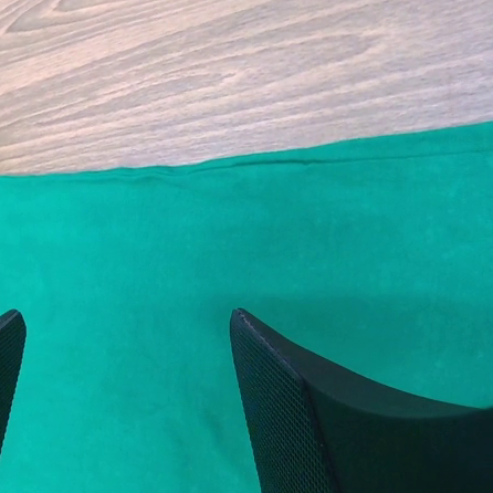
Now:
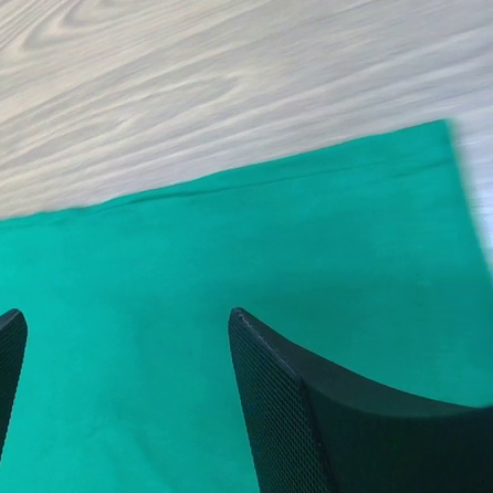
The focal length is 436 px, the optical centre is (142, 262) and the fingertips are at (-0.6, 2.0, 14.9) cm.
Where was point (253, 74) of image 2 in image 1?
[399, 33]
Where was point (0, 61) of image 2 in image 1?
out of view
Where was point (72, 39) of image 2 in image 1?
out of view
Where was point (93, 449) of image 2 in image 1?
[152, 427]
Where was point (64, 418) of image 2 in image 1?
[122, 392]
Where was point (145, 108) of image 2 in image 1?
[259, 63]
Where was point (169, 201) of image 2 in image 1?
[281, 168]
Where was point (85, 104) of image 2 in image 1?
[186, 52]
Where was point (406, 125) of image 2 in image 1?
out of view
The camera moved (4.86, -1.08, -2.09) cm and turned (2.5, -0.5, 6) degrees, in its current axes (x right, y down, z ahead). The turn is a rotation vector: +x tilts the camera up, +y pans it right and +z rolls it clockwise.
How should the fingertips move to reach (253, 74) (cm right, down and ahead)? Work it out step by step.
Match in image 1: (399, 33)
Lens distortion: small
With the camera's turn undone = (399, 33) rotated by (-2.5, 0.5, -6) degrees = (374, 31)
Shift in x = 374 - 253 = 121 px
Pixels from centre = 374 - 142 = 232 px
Depth = (focal length × move right - pixels from centre × move ahead) / shift = (436 × 4.86 - 232 × (-2.09)) / 121 = (2118.96 - (-484.88)) / 121 = 2603.84 / 121 = 21.5 cm
Right of the camera = (x - centre x) × depth / focal length = (253 - 142) × 21.5 / 436 = 5.5 cm
Down from the camera = (y - centre y) × depth / focal length = (74 - 262) × 21.5 / 436 = -9.3 cm
From the fingertips = (right, down, depth) - fingertips = (5.5, -9.3, 21.5) - (-0.6, 2.0, 14.9) = (6.1, -11.3, 6.6) cm
Would the fingertips close on that exact spot? no
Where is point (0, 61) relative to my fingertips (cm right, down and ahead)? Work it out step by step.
Match in image 1: out of view, so can't triangulate
Depth ≈ 29.9 cm
Right of the camera = (x - centre x) × depth / focal length = (0 - 142) × 29.9 / 436 = -9.7 cm
Down from the camera = (y - centre y) × depth / focal length = (61 - 262) × 29.9 / 436 = -13.8 cm
From the fingertips = (right, down, depth) - fingertips = (-9.7, -13.8, 29.9) - (-0.6, 2.0, 14.9) = (-9.1, -15.8, 15.0) cm
Would the fingertips close on that exact spot? no
